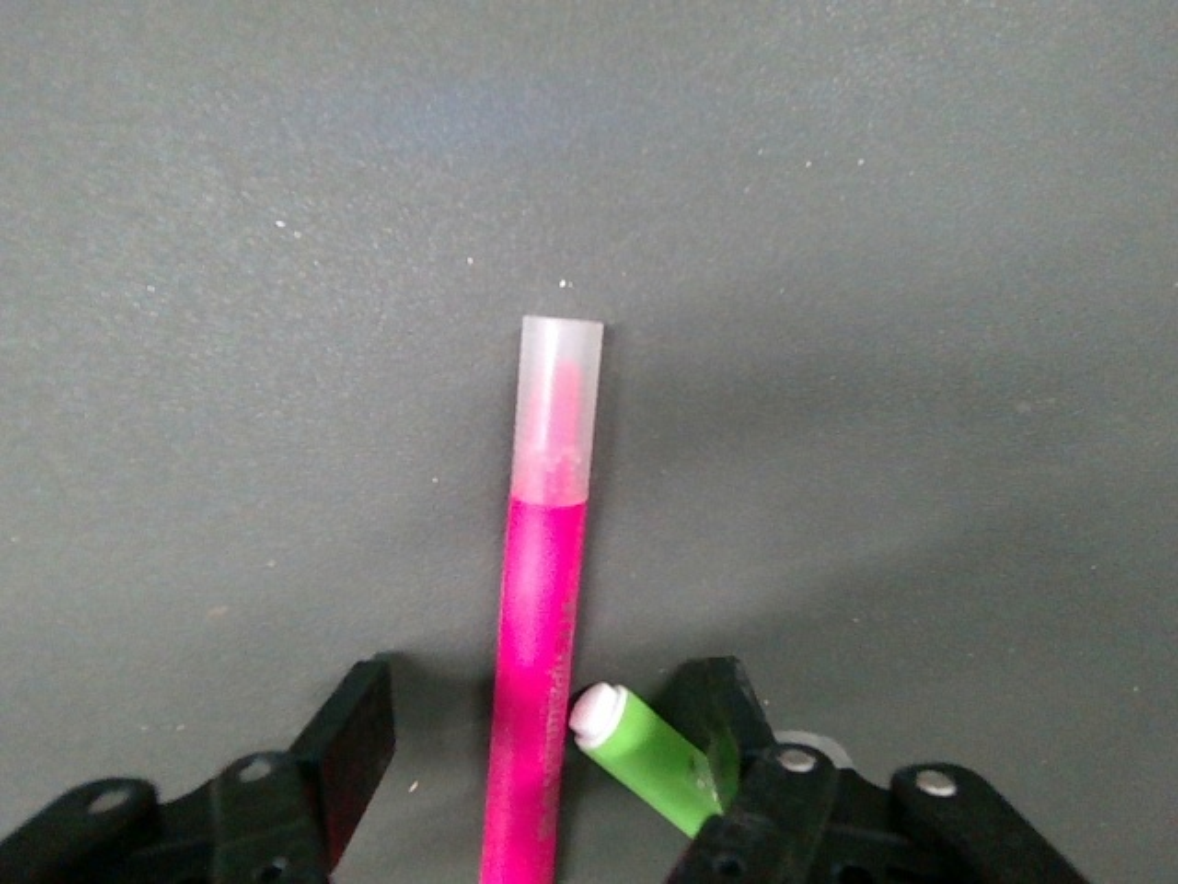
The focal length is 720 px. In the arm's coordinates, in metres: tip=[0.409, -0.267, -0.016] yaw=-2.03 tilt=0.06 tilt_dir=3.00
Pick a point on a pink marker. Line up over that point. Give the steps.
Pink marker: at (543, 610)
Spot straight below the gripper: (549, 719)
Gap right in the image ≈ 0.000 m
Gap up in the image ≈ 0.034 m
Image right, in the arm's axes = (cos(yaw), sin(yaw)) = (cos(-2.03), sin(-2.03)) = (-0.443, -0.896)
Image up, in the arm's axes = (-sin(yaw), cos(yaw)) = (0.896, -0.443)
Move = gap right × image right + gap up × image up = 0.000 × (-0.443, -0.896) + 0.034 × (0.896, -0.443) = (0.030, -0.015) m
Goal = tip + move = (0.409, -0.267) + (0.030, -0.015) = (0.439, -0.282) m
Distance to move = √(0.030² + (-0.015)²) = 0.034 m
Lined up already (within 0.02 m)? 0.034 ≥ 0.02, so no
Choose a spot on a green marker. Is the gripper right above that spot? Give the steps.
Green marker: at (654, 752)
Spot straight below the gripper: (549, 719)
Gap right in the image ≈ 0.023 m
Gap up in the image ≈ -0.001 m
Image right, in the arm's axes = (cos(yaw), sin(yaw)) = (cos(-2.03), sin(-2.03)) = (-0.443, -0.896)
Image up, in the arm's axes = (-sin(yaw), cos(yaw)) = (0.896, -0.443)
Move = gap right × image right + gap up × image up = 0.023 × (-0.443, -0.896) + (-0.001) × (0.896, -0.443) = (-0.011, -0.020) m
Goal = tip + move = (0.409, -0.267) + (-0.011, -0.020) = (0.398, -0.287) m
Distance to move = √((-0.011)² + (-0.020)²) = 0.023 m
Lined up (within 0.02 m)? 0.023 ≥ 0.02, so no
